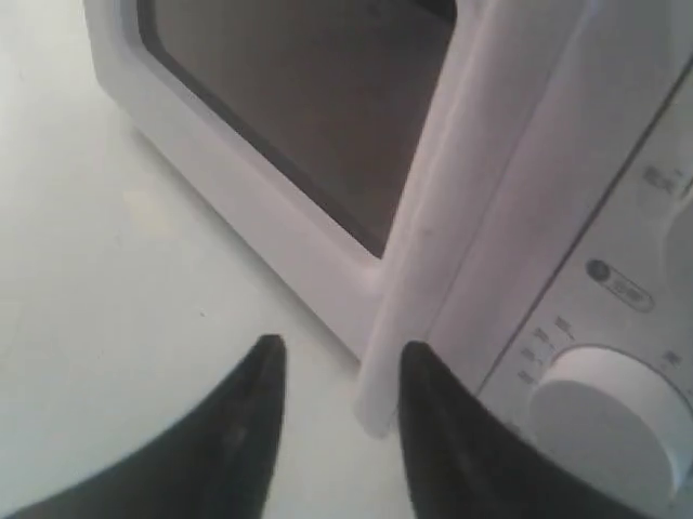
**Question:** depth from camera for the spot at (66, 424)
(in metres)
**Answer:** 0.236 m.

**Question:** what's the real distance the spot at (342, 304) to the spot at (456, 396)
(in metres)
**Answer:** 0.167 m.

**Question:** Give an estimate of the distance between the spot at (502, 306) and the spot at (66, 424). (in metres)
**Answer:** 0.194 m.

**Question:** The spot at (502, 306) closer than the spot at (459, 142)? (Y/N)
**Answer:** N.

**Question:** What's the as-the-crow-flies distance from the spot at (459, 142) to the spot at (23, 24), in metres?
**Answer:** 0.464 m.

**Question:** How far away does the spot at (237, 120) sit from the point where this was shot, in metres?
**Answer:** 0.292 m.

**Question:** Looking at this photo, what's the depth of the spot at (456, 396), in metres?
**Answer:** 0.091 m.

